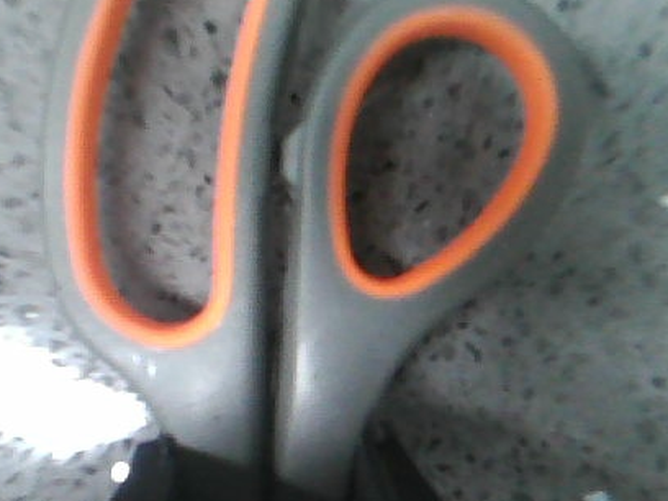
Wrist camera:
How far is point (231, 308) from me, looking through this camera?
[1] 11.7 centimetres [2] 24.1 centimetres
[1]
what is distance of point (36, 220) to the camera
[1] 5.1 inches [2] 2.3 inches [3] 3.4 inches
[1]
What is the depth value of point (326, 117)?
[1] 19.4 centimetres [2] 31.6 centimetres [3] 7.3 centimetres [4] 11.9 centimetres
[4]
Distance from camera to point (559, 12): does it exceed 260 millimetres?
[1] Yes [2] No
[2]
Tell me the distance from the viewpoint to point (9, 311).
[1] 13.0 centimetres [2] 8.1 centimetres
[1]
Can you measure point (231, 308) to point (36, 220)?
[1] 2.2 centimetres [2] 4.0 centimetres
[2]
